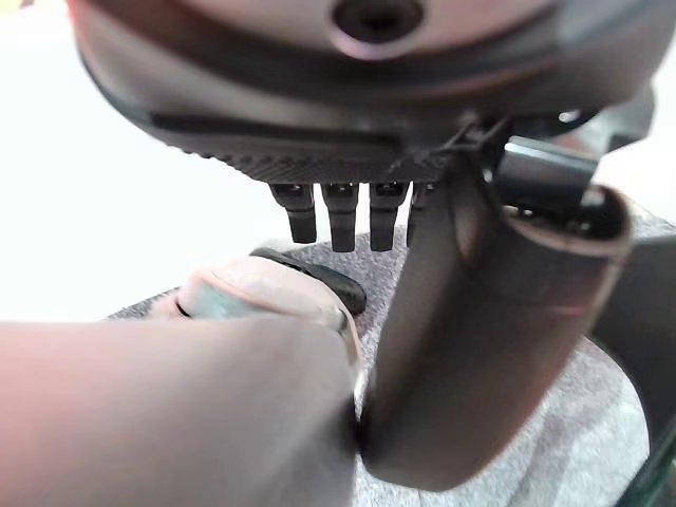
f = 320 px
Checking: how far is the spot at 262,25 from my camera right now? (in metres) Tell me briefly. Answer: 0.043 m or so.
Could you estimate how far the spot at 438,263 is from the camera? (in metres) Tell me briefly. Answer: It's roughly 0.067 m from the lens.
Tell which is farther away: the spot at 335,167 or the spot at 511,86. Tell me briefly. Answer: The spot at 335,167 sits farther back.
